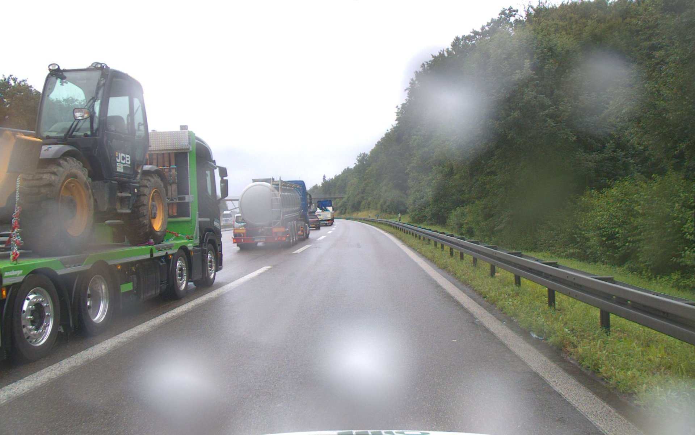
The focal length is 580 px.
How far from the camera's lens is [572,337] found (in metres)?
6.59

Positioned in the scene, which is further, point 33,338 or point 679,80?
point 679,80

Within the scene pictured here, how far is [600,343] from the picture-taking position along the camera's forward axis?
235 inches

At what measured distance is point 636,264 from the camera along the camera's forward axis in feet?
54.1

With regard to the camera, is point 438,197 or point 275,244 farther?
point 438,197

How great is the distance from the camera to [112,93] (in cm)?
938

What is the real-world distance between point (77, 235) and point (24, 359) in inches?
72.0

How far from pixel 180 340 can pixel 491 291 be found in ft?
18.4

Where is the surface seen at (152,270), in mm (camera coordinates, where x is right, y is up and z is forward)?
(-3319, -894, 9691)

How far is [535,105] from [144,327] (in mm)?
22009

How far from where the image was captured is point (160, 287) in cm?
984

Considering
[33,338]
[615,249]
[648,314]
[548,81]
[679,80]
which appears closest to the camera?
[648,314]

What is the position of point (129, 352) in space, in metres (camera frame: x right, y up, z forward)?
(-2.48, -1.46, 6.46)

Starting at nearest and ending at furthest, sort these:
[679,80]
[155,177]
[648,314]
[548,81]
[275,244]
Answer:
[648,314]
[155,177]
[679,80]
[548,81]
[275,244]

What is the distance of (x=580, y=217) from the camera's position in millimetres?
20287

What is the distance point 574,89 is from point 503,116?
13.2 ft

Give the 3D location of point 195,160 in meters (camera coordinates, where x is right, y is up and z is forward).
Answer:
(-3.17, 1.02, 11.75)

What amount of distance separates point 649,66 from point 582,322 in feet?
33.0

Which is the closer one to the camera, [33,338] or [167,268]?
[33,338]

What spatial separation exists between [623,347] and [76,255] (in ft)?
20.8

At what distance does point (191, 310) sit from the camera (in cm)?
957

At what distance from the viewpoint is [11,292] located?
5544 millimetres

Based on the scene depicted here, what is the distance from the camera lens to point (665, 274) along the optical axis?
15.8 meters
